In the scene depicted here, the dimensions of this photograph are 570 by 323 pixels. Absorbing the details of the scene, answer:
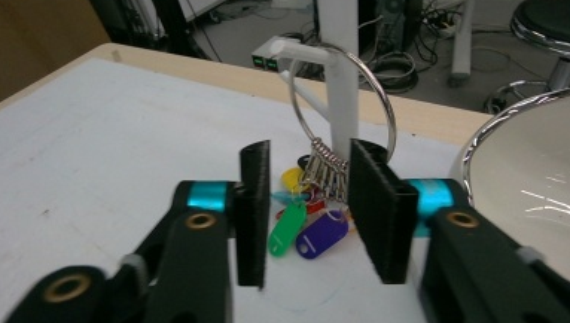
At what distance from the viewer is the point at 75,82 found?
1.751 feet

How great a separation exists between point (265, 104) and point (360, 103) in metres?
0.115

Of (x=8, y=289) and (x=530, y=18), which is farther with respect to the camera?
(x=530, y=18)

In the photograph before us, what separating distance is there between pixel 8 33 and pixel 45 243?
1684 mm

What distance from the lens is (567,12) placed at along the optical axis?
691mm

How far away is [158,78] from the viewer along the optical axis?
489 millimetres

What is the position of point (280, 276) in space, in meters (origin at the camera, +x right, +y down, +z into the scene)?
(-0.003, 0.085, 0.242)

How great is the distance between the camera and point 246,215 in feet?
0.238

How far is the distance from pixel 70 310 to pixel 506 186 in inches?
8.95

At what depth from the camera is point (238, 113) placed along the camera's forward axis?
15.49 inches

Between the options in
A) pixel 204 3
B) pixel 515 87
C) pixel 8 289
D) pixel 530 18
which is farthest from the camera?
pixel 204 3

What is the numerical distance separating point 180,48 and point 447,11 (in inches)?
55.23

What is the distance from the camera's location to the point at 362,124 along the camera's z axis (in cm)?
32.3

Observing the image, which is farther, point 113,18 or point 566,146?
point 113,18

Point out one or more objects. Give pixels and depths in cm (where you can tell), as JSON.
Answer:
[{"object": "white stand", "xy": [338, 60], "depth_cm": 18.1}, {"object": "large metal key ring", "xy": [389, 118]}, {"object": "white bowl", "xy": [533, 171], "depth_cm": 19.8}]

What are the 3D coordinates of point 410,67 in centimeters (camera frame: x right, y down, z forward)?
(60.0, -45.2, 156.0)

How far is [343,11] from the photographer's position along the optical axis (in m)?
0.163

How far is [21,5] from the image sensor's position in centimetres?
143.4
